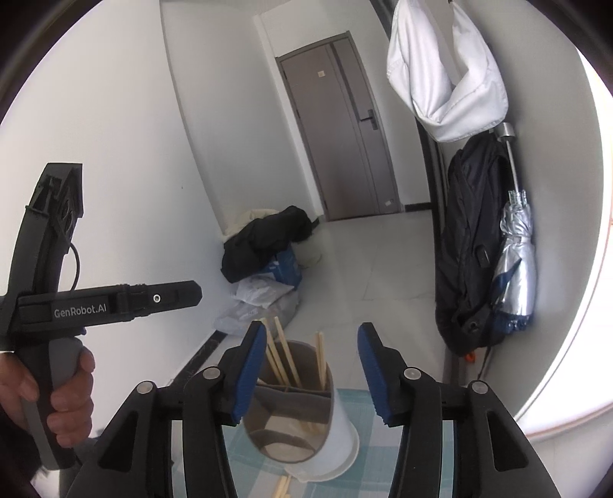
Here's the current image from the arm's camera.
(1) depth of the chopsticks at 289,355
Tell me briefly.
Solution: Estimated at 24.5 cm.
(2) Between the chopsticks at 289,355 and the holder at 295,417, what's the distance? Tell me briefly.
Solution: Approximately 8.6 cm.
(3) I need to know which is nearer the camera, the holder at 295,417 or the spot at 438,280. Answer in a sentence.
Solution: The holder at 295,417 is closer to the camera.
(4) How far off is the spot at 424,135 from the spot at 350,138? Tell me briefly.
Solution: Looks like 165.0 cm.
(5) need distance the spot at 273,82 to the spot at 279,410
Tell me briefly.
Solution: Roughly 272.2 cm in a straight line.
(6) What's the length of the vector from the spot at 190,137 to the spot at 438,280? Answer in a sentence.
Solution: It's about 142.1 cm.
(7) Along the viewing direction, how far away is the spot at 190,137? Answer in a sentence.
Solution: I'd say 110.4 cm.
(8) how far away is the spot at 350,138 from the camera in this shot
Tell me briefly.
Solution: Looks like 212.6 cm.
